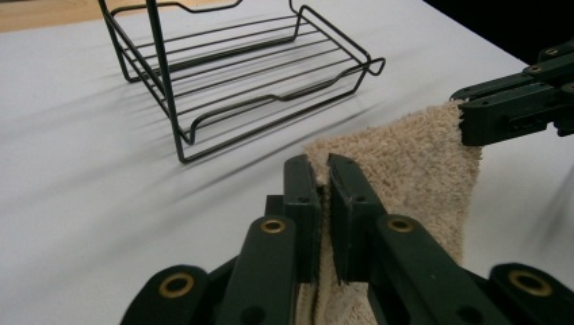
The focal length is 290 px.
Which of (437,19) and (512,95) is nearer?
(512,95)

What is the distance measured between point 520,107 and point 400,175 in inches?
2.85

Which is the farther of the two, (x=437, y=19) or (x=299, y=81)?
(x=437, y=19)

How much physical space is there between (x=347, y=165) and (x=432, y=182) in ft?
0.21

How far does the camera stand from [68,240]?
17.1cm

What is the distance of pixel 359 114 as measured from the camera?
29.5 cm

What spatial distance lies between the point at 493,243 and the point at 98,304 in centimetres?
27.3

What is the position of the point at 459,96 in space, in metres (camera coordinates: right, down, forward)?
(0.090, -0.034, 0.151)

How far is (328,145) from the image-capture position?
10.4 centimetres

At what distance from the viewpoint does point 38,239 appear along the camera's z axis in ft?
0.55

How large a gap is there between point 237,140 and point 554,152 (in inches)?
13.49

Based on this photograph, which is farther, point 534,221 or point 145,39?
point 145,39

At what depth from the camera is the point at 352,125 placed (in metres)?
0.28

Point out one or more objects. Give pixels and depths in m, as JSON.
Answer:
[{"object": "rack", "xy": [257, 75], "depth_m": 0.302}, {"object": "towel", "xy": [413, 163], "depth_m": 0.124}]

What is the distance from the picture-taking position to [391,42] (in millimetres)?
407

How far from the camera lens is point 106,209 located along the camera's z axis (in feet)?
0.61

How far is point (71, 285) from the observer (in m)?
0.16

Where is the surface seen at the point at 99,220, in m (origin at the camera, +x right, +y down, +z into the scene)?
(-0.117, 0.036, 0.182)
